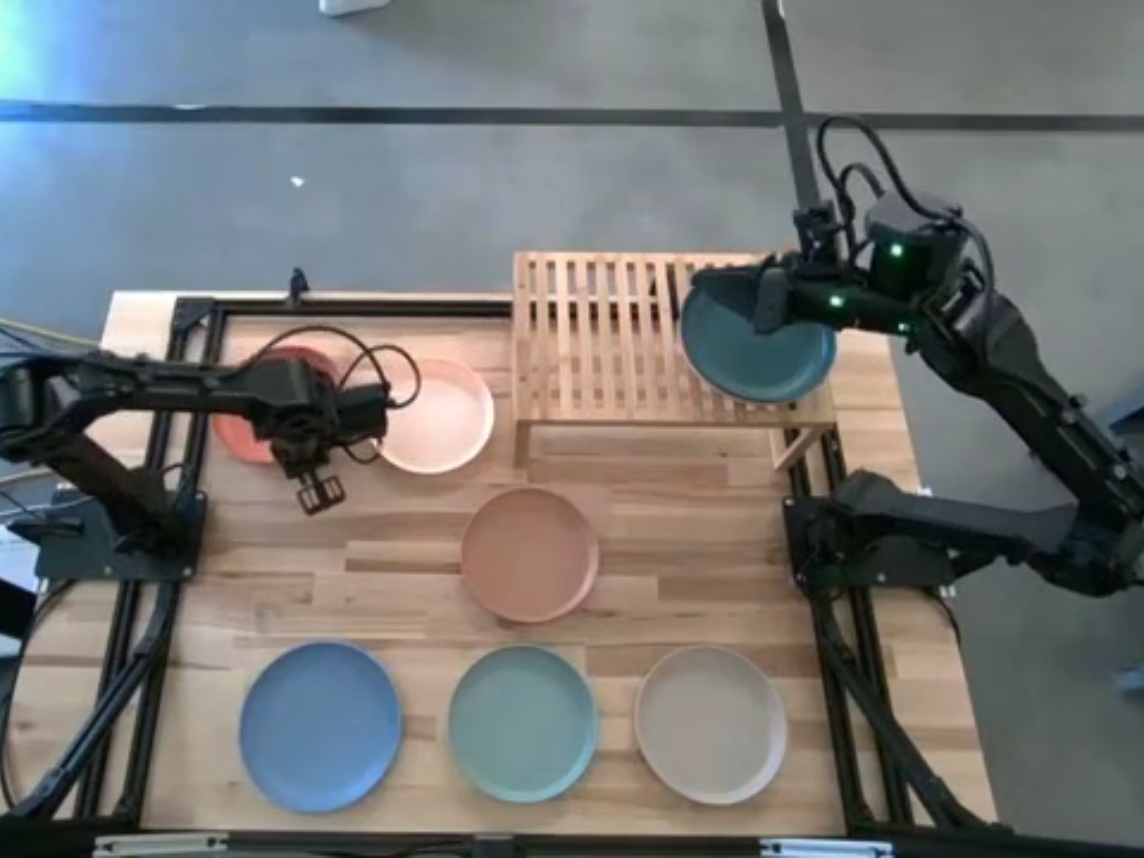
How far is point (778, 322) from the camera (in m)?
0.658
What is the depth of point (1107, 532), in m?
0.650
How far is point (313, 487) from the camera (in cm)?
94.7
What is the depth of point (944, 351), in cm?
63.5
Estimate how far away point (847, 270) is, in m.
0.682
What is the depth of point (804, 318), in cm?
71.2
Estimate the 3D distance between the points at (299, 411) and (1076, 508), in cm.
76.8
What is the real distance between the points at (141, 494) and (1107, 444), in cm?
96.8
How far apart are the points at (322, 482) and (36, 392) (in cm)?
34.6
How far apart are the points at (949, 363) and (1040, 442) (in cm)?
11.0
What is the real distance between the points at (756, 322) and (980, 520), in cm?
35.9
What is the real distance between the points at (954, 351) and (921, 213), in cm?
11.7
